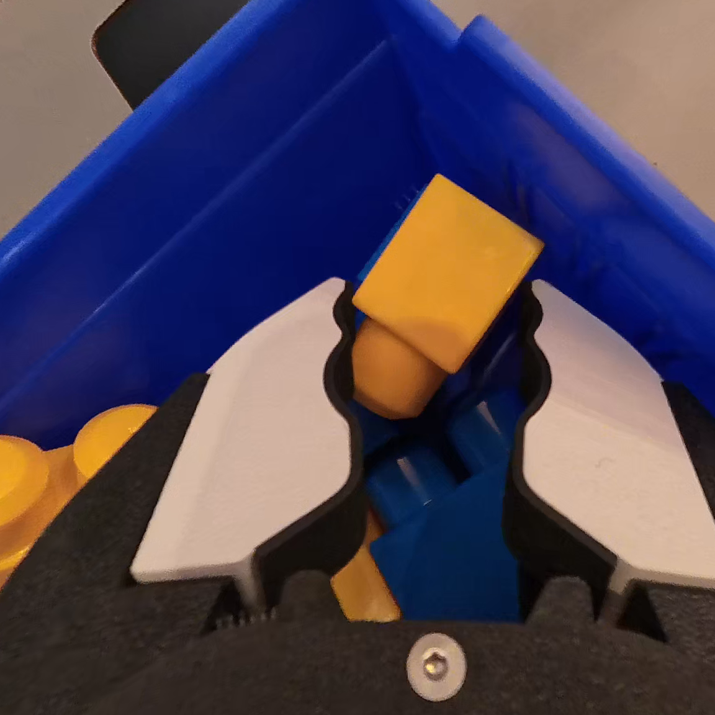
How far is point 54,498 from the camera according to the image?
15.2cm

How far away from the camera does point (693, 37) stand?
0.149 metres

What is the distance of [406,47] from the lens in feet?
0.346

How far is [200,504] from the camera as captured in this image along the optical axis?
0.076 meters

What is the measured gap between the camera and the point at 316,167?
0.435 feet

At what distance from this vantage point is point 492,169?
11.4 cm

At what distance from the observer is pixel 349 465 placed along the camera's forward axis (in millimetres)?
78

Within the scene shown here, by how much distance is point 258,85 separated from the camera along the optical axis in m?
0.105

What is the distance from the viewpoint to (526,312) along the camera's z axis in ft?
0.370

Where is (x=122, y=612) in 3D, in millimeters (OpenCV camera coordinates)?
(-25, 28, 65)
